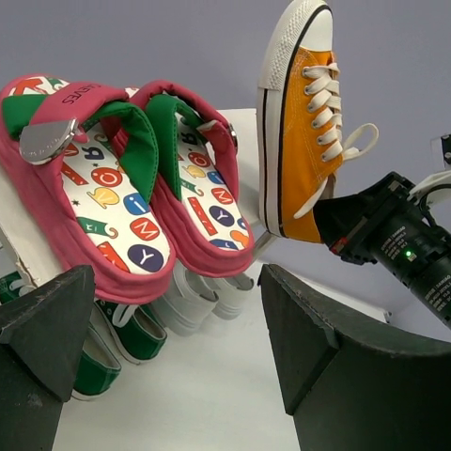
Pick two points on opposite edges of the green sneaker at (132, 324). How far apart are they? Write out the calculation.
True size ≈ 6.2 cm
Edge pixels: (112, 336), (150, 316)
Size in pixels = √((150 − 112)² + (336 − 316)²) = 43 px
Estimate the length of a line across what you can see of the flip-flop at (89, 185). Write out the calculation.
True size ≈ 11.1 cm
Edge pixels: (33, 218), (156, 147)
Size in pixels = √((156 − 33)² + (218 − 147)²) = 142 px
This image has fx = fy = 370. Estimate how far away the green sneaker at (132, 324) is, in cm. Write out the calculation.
Depth = focal length × true size / size in pixels = 370 × 6.2 / 43 = 53.3 cm
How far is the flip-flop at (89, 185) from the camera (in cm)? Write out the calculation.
Depth = focal length × true size / size in pixels = 370 × 11.1 / 142 = 28.9 cm
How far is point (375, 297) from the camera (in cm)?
101.3
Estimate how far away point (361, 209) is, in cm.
37.2
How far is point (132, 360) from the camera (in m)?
0.527
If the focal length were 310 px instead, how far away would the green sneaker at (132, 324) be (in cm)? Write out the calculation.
Depth = focal length × true size / size in pixels = 310 × 6.2 / 43 = 44.7 cm
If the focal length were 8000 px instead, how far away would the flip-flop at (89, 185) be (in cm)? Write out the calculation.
Depth = focal length × true size / size in pixels = 8000 × 11.1 / 142 = 625.4 cm
